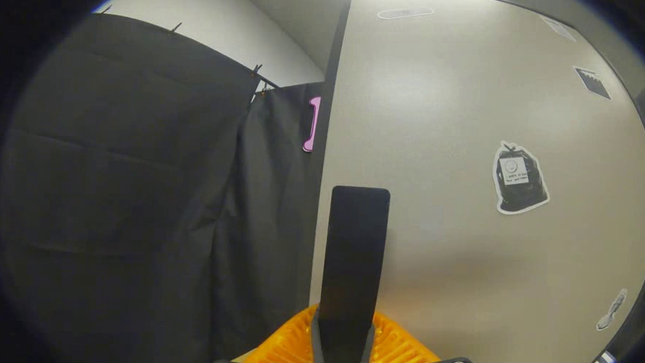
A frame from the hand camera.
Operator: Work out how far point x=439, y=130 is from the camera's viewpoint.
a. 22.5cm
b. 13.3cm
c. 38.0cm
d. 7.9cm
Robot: b
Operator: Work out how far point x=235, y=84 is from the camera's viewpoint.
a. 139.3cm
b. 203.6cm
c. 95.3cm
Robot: a
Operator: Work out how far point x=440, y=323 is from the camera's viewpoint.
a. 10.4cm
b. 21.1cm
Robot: a
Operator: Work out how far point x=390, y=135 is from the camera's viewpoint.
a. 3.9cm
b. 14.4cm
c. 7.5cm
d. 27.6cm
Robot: b
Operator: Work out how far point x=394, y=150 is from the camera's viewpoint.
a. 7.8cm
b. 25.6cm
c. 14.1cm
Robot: c
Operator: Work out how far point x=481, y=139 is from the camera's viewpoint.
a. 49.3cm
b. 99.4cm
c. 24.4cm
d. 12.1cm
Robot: d
